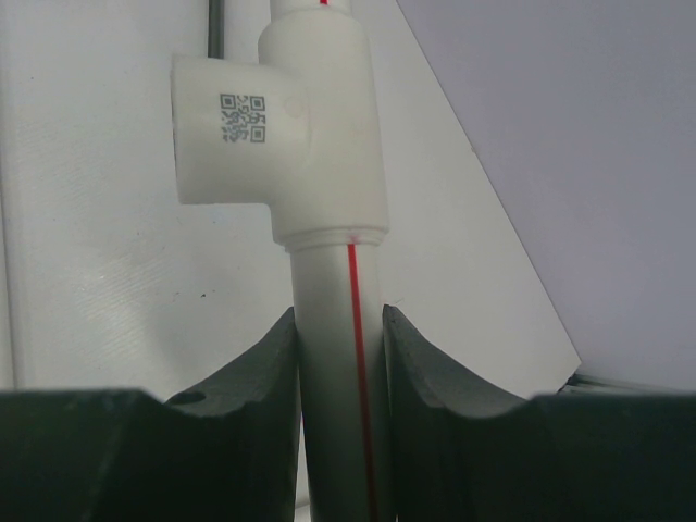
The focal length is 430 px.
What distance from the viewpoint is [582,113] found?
50.7cm

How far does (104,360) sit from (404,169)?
43.4 centimetres

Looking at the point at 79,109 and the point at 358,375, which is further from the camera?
the point at 79,109

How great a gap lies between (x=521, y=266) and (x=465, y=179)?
16.7 centimetres

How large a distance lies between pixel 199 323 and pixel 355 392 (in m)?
0.390

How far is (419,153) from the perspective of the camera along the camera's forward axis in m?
0.612

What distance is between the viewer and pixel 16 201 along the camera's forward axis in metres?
0.405

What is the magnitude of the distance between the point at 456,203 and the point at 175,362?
435mm

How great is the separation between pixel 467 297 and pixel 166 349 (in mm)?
406

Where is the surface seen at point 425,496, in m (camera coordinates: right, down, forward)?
(0.013, 0.039, 0.072)

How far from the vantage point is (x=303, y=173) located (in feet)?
0.350

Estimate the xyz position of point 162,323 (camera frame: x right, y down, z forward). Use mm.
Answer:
(-197, 60, 447)

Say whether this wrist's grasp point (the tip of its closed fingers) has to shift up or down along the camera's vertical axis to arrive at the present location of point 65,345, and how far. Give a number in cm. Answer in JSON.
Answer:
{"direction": "down", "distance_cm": 5.8}

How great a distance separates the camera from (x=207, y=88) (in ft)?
0.310

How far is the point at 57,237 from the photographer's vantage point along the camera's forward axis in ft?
1.363

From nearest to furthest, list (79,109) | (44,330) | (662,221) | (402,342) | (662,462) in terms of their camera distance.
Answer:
(662,462) < (402,342) < (44,330) < (79,109) < (662,221)

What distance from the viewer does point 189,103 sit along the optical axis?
0.092 metres

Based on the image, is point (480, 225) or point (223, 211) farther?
point (480, 225)

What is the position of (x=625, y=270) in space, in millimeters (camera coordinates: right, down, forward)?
(373, 4, 567)

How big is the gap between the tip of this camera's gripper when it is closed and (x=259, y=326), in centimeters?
35.8

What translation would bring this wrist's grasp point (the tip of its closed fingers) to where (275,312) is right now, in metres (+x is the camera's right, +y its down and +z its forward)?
(-0.085, 0.036, 0.349)

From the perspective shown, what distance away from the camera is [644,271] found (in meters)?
0.548

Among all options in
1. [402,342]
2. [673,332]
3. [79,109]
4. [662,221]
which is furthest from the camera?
[673,332]

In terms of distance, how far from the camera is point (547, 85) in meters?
0.522

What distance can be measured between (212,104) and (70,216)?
1.355 feet

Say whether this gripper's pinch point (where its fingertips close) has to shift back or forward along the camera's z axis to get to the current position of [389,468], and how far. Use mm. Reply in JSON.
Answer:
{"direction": "back", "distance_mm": 38}

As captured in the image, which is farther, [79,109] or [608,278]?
[608,278]
